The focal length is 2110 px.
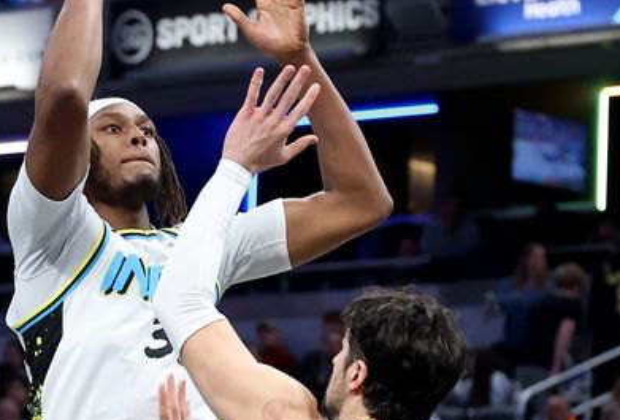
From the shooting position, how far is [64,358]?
5.21 meters

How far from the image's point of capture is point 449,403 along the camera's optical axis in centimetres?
1546

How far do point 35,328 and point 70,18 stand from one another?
0.81 metres

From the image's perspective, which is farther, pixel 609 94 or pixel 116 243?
pixel 609 94

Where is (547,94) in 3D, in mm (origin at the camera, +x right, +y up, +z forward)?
(2468, 1203, 22038)

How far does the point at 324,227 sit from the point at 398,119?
56.1 ft

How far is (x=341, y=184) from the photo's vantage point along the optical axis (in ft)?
18.1

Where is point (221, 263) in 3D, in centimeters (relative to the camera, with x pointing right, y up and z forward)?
(-21, -13, 495)

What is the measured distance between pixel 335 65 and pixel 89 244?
13.3m

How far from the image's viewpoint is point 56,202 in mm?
5067

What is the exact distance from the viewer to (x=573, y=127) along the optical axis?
21863 mm

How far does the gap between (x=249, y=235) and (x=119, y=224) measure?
0.34 metres

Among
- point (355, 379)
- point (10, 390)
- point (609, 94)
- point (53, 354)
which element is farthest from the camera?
point (609, 94)

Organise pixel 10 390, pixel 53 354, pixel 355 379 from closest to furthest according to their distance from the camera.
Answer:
pixel 355 379
pixel 53 354
pixel 10 390

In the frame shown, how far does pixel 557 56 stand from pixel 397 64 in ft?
4.80

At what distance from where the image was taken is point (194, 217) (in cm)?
462

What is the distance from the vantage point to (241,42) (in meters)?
18.5

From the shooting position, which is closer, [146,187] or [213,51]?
[146,187]

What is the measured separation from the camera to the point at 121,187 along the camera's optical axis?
17.8 feet

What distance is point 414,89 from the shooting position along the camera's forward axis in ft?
68.0

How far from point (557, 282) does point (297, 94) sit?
11744 millimetres

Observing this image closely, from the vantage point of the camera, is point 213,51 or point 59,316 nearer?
point 59,316

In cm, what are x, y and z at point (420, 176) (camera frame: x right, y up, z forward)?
(118, 36, 2256)
